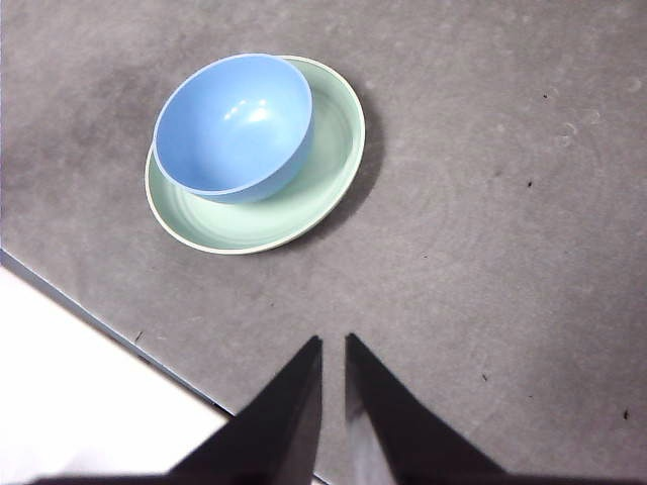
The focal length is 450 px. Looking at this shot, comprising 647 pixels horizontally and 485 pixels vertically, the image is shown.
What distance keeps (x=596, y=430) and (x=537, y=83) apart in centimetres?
26.7

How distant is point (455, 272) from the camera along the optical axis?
331 millimetres

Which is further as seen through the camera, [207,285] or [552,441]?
[207,285]

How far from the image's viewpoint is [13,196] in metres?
0.472

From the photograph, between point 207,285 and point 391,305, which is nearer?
point 391,305

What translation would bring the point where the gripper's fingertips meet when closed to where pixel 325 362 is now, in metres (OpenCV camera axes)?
(-0.006, 0.057, 0.203)

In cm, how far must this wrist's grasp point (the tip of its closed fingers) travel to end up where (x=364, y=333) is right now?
20.9

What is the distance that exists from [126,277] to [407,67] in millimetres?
314

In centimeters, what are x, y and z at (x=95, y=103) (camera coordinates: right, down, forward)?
(-25.9, -15.1, 50.2)

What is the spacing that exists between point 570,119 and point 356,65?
0.195m

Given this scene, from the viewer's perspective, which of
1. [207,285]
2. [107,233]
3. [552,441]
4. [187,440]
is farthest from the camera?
[107,233]

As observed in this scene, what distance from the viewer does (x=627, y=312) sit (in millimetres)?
295

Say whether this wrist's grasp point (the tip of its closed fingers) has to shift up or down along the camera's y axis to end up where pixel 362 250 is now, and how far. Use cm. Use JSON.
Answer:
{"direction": "up", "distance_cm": 2.3}

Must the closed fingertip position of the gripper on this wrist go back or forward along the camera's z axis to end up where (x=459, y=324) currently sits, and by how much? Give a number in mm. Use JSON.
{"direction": "forward", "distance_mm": 193}

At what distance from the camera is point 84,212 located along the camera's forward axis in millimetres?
441

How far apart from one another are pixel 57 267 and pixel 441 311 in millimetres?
345

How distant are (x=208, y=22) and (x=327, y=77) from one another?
0.199m

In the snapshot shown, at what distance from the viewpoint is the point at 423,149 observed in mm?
379

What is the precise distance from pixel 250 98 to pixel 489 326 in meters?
0.278

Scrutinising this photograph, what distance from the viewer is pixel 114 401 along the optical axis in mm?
354

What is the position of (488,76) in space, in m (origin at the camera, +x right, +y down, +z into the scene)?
(0.135, -0.142, 0.394)

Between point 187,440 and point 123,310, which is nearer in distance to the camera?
point 187,440

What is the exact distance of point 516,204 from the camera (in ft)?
1.120

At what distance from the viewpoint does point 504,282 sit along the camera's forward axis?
320mm

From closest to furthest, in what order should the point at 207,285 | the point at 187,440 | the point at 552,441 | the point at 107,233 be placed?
the point at 552,441, the point at 187,440, the point at 207,285, the point at 107,233

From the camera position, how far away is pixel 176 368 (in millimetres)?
353

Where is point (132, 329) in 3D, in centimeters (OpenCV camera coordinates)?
(-16.3, 7.3, 37.5)
